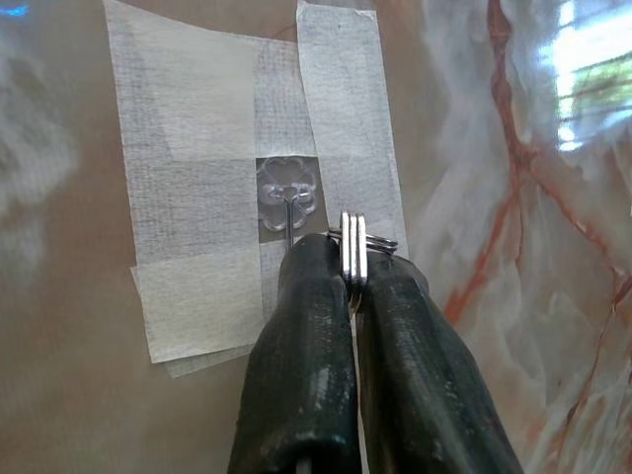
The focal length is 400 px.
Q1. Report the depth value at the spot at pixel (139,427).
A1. Roughly 11.0 centimeters from the viewpoint.

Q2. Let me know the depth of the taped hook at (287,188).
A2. I'd say 12.6 centimeters.

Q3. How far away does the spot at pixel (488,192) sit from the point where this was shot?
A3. Maybe 18.2 centimeters.

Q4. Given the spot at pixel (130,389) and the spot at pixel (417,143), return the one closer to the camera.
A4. the spot at pixel (130,389)

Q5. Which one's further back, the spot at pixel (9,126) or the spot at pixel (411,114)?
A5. That's the spot at pixel (411,114).

